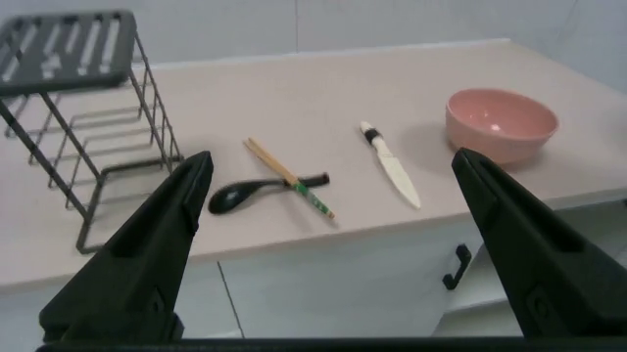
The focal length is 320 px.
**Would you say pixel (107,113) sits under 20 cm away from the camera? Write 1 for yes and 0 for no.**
0

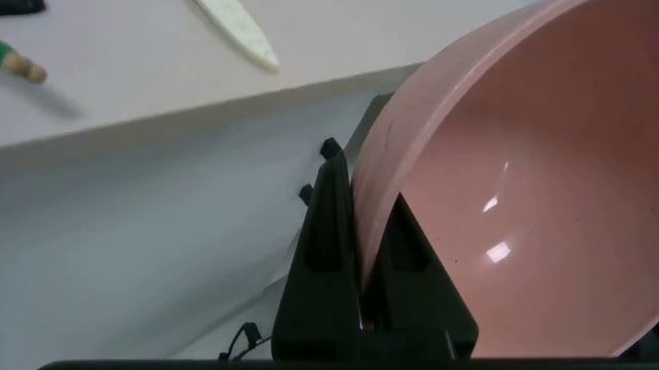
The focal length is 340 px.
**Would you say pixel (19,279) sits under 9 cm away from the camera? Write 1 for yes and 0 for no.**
0

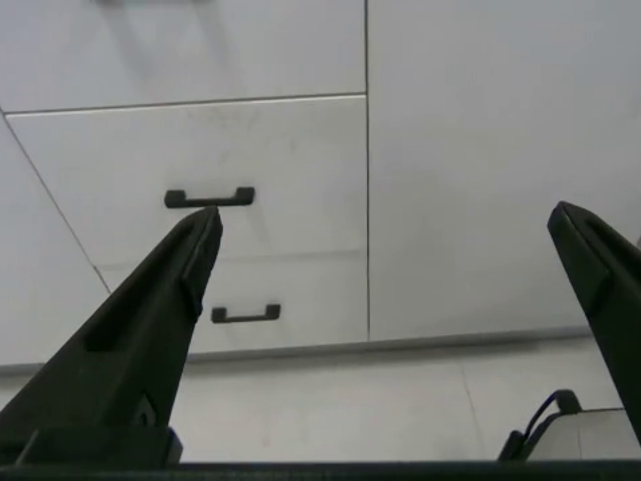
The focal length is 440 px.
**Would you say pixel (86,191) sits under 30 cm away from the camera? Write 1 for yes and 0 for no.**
0

